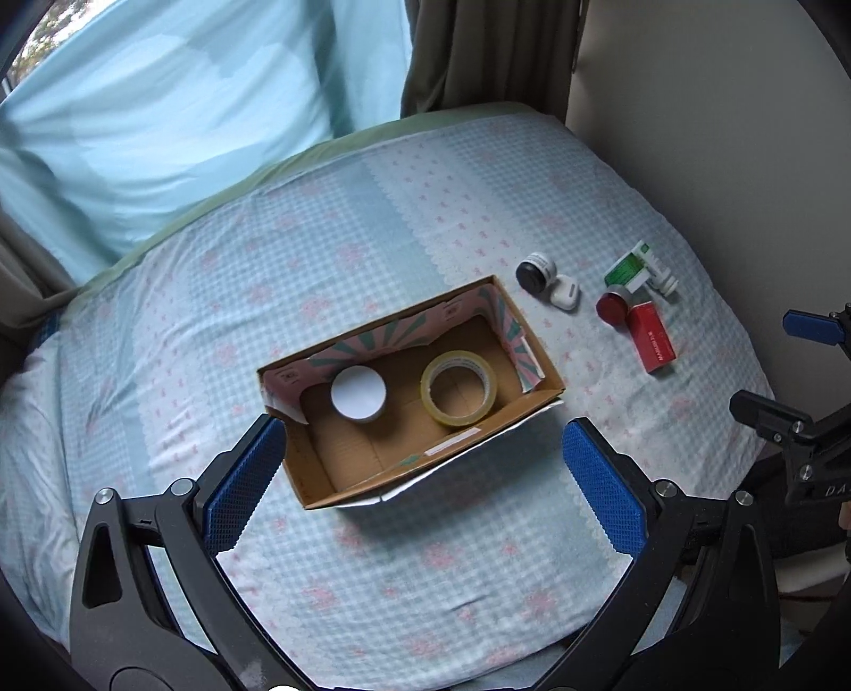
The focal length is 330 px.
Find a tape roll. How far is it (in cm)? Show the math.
Position in the image: (456, 358)
Edge pixels: (420, 388), (496, 388)
Apparent size = 496 − 420 = 76 px
True size ≈ 9.5 cm
Depth = focal length × true size ÷ apparent size = 330 × 9.5 ÷ 76 = 41.2 cm
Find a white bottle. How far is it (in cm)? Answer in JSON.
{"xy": [663, 279], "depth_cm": 45.8}
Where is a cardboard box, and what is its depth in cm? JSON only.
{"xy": [335, 461], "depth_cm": 39.6}
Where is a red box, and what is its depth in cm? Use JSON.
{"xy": [654, 346], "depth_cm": 41.1}
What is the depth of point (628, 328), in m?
0.466
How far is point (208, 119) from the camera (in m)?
0.603
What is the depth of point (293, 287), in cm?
50.4
